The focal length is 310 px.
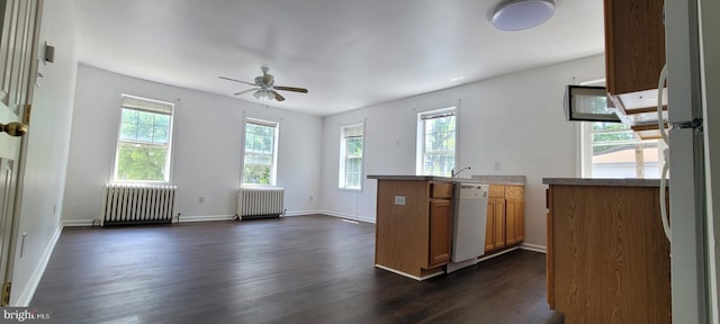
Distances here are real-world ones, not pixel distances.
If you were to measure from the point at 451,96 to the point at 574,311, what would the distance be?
13.9ft

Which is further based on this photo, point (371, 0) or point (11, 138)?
point (371, 0)

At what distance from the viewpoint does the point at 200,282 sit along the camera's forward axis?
246 cm

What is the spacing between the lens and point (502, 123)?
15.5ft

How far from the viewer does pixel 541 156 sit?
14.0 ft

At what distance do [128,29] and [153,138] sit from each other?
2.57m

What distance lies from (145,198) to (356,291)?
15.6ft

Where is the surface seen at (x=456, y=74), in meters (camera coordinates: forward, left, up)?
(4.79, -1.49, 1.35)

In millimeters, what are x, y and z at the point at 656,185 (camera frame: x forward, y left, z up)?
(1456, -1399, -109)

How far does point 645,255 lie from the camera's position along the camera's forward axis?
58.7 inches

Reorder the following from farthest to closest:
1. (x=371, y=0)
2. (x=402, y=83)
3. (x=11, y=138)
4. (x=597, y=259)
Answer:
1. (x=402, y=83)
2. (x=371, y=0)
3. (x=597, y=259)
4. (x=11, y=138)

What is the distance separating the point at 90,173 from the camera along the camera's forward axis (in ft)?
16.5

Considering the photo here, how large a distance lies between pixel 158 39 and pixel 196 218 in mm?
3514

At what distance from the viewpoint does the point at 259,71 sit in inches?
191

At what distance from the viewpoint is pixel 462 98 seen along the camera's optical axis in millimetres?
5258

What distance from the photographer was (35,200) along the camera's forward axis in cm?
217

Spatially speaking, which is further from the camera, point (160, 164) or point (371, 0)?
point (160, 164)

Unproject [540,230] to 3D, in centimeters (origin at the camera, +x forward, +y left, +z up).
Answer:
(421, -246, -93)

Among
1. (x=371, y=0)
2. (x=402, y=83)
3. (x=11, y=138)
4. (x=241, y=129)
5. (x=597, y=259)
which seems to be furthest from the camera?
(x=241, y=129)

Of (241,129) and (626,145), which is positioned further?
(241,129)

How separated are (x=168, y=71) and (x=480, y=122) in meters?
5.13

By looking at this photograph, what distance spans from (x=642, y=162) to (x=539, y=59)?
172 centimetres

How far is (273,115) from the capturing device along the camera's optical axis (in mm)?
7207
